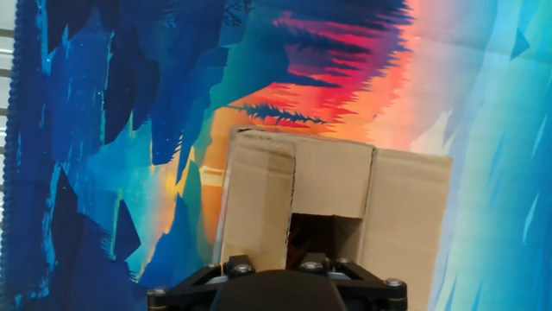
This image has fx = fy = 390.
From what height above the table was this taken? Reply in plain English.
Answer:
The camera is at 43.1cm.
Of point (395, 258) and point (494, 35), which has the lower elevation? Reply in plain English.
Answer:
It's point (494, 35).
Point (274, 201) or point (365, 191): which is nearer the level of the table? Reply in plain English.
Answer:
It's point (365, 191).
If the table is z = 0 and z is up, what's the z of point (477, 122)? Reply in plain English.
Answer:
Its height is 0.0cm.
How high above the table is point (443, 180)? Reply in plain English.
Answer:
It's 15.8cm up.
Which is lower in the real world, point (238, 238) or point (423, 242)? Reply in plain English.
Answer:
It's point (423, 242).
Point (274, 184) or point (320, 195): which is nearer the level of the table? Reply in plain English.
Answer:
It's point (320, 195).
